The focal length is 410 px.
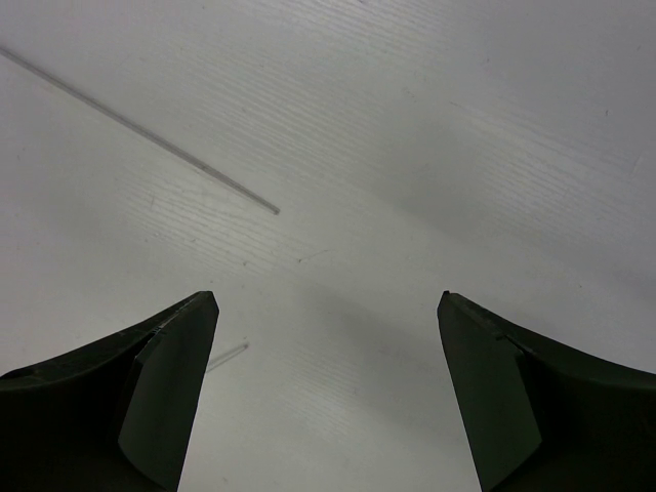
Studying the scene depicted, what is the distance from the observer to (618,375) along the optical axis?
0.069 metres

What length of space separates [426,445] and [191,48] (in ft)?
0.912

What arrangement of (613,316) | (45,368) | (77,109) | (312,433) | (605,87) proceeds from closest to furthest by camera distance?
(45,368) → (605,87) → (613,316) → (77,109) → (312,433)

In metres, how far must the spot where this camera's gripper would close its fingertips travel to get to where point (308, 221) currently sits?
0.092

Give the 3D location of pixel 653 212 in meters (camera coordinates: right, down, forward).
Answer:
(0.157, -0.015, 0.190)

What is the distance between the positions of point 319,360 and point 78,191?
0.194 metres

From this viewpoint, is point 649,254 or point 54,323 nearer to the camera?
point 649,254

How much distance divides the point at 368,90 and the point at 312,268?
0.340 feet

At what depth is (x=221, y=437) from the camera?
299 mm

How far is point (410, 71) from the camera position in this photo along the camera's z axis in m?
0.198

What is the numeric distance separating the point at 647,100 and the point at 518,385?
0.553ft

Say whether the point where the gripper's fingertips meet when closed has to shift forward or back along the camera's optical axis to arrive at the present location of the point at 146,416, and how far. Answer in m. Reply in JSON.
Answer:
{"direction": "back", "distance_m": 0.055}

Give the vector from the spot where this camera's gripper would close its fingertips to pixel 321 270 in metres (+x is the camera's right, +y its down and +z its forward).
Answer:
(-0.002, -0.005, 0.091)

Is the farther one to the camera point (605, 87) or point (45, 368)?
point (605, 87)

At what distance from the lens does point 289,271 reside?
24.5 centimetres

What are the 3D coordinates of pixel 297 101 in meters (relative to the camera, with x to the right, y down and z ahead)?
(-0.014, -0.076, 0.215)

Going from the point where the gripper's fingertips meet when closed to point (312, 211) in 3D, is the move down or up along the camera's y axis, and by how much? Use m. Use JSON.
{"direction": "up", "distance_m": 0.039}

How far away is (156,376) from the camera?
9.9cm

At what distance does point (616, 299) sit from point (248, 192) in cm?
20.6

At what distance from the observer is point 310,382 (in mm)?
265

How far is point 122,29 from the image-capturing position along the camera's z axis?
227 mm

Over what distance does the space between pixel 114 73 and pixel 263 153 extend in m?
0.103

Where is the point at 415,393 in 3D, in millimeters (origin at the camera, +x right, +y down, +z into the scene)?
(57, 92, 249)

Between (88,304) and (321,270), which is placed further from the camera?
(88,304)

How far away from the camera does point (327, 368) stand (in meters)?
0.259

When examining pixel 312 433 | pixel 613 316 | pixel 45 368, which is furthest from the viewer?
pixel 312 433

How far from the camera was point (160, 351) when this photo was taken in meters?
0.102
